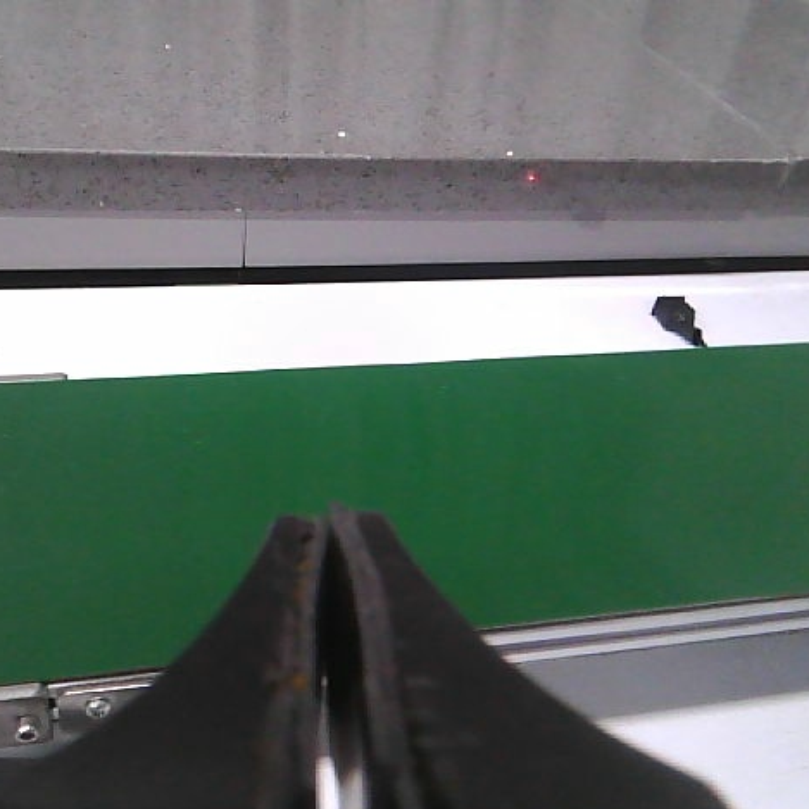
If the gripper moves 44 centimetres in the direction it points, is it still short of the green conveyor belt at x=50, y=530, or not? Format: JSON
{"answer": false}

